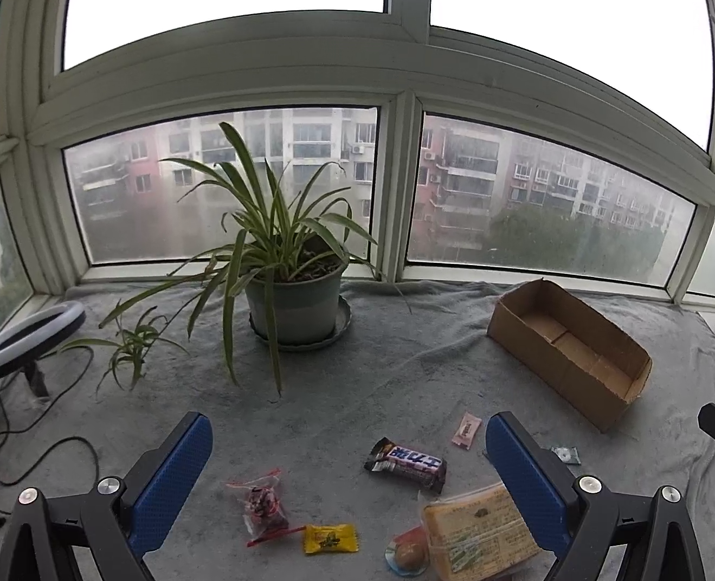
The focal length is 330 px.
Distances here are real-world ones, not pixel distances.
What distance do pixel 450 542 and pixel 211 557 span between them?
0.206m

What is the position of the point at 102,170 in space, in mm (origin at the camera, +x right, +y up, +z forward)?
(-483, 243, 472)

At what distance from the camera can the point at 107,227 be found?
1.770 ft

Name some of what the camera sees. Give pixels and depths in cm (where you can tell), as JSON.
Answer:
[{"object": "ring light", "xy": [27, 340]}, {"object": "potted spider plant", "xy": [296, 283]}, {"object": "yellow candy", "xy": [329, 538], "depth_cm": 22.7}]

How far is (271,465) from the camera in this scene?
29.2 cm

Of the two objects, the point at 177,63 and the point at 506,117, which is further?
the point at 506,117

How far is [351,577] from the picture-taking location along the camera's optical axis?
0.202 meters

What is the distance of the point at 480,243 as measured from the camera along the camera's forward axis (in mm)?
603

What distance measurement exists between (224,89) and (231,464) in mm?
473

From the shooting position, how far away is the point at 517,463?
0.081 metres

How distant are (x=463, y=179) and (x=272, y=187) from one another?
0.337 metres

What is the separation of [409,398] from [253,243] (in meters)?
0.264

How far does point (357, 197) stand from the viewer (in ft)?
1.798

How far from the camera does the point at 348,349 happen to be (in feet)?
1.463

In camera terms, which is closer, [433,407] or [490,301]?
[433,407]

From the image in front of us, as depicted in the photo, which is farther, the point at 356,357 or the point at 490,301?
the point at 490,301

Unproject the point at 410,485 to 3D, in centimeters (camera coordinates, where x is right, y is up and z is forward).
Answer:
(5.3, -18.9, 28.3)

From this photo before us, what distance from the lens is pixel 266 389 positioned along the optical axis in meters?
0.377
